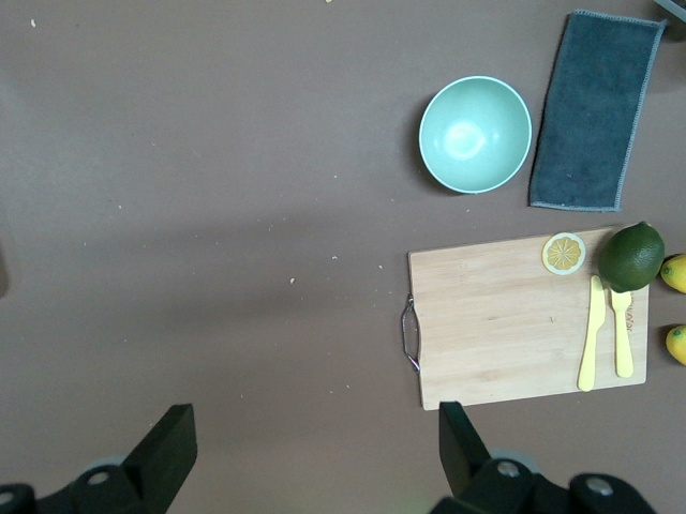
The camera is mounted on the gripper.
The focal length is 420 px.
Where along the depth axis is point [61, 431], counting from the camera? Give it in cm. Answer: The distance between the lens and point [61, 431] is 61.5 centimeters.
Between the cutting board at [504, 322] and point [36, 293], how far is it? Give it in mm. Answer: distance from point [36, 293] to the cutting board at [504, 322] is roughly 652 millimeters
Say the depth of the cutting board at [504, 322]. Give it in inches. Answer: The cutting board at [504, 322] sits 22.7 inches from the camera.
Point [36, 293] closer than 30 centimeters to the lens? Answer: No.
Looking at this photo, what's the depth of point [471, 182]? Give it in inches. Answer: The camera is separated from point [471, 182] by 20.3 inches.
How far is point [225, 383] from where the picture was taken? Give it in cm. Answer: The z-distance from the camera to point [225, 383] is 60.3 centimeters.
